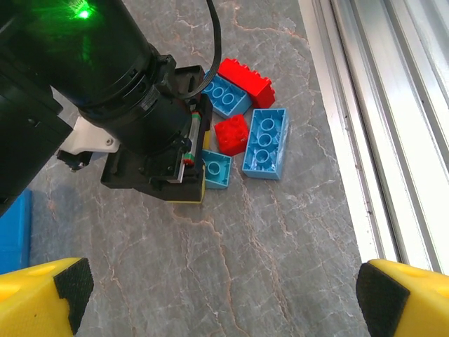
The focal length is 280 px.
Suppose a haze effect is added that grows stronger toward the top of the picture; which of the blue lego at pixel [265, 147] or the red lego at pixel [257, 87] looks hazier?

the red lego

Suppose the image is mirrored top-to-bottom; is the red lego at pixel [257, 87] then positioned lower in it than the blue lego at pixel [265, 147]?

yes

